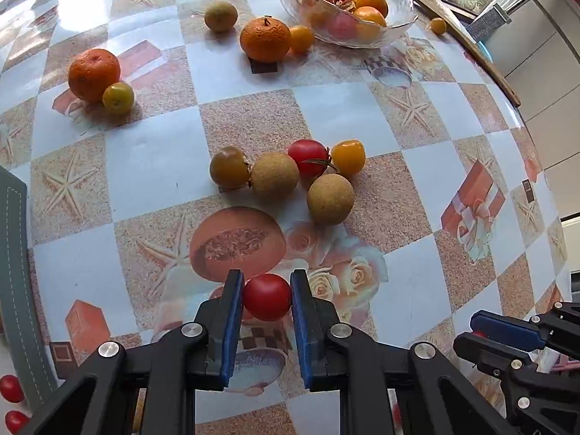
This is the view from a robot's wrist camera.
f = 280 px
Toward the red tomato @ [265, 293], the yellow tomato @ [347, 155] must move in the image in this vertical direction: down.
The vertical direction in the picture that takes the yellowish-brown fruit @ [330, 197] to the red tomato @ [265, 293] is down.
